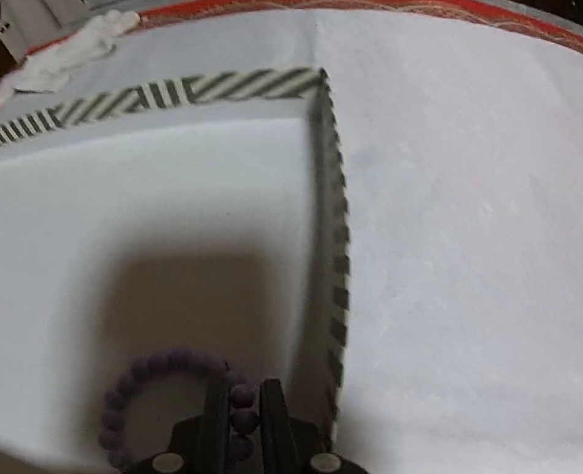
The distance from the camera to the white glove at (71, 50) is 337 mm.
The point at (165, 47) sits 311 mm from the camera.
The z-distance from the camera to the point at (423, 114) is 224 mm.
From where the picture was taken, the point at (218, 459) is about 70 mm away.
